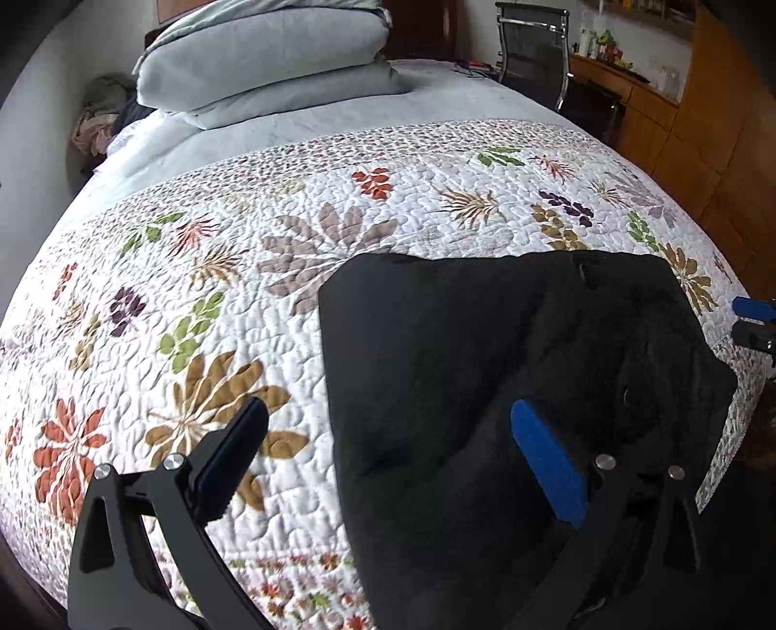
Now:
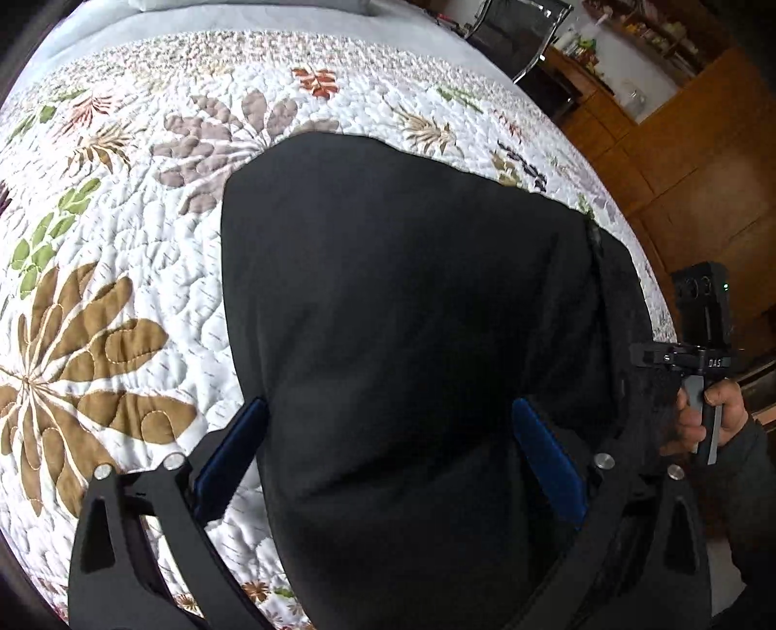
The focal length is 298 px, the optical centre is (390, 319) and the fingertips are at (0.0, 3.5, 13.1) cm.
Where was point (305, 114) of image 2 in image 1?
[369, 219]
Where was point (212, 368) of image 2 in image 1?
[320, 413]
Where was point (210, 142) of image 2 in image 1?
[302, 257]
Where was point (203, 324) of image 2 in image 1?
[314, 387]
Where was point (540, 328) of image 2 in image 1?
[529, 364]
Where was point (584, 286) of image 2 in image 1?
[572, 325]
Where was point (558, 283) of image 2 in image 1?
[545, 329]
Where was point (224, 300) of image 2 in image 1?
[325, 371]
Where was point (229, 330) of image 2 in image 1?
[330, 389]
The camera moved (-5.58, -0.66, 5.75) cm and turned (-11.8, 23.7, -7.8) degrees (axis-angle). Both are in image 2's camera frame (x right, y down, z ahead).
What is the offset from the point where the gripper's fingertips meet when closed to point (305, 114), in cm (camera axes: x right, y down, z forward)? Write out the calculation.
In image 1: (369, 219)
Lens distortion: too large to triangulate
Depth by eye ≈ 22.4 cm
Right of the camera ≈ -8.1 cm
Down from the camera ≈ -19.4 cm
Offset = (right, down, depth) − fingertips = (-8.1, -19.4, 22.4) − (0.0, 3.5, 13.1) = (-8.1, -22.9, 9.3) cm
Between the fingers? no
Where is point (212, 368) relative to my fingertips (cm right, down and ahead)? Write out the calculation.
In image 1: (320, 413)
Lens distortion: too large to triangulate
Depth by eye ≈ 11.7 cm
Right of the camera ≈ -8.1 cm
Down from the camera ≈ 2.2 cm
Offset = (right, down, depth) − fingertips = (-8.1, 2.2, 11.7) − (0.0, 3.5, 13.1) = (-8.1, -1.3, -1.4) cm
Between the fingers? no
